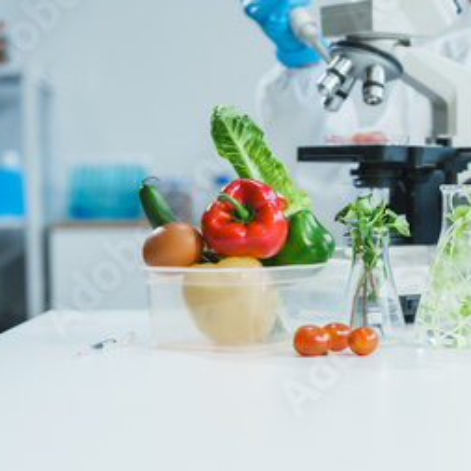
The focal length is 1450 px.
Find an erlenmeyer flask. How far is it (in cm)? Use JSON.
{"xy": [460, 280], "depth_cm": 126.7}
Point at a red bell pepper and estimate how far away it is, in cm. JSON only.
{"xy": [246, 220], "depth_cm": 127.5}
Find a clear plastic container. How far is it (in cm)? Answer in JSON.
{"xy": [241, 304], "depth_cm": 126.0}
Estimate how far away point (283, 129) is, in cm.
195.2
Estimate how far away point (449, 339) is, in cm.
129.3
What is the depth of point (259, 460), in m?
1.02
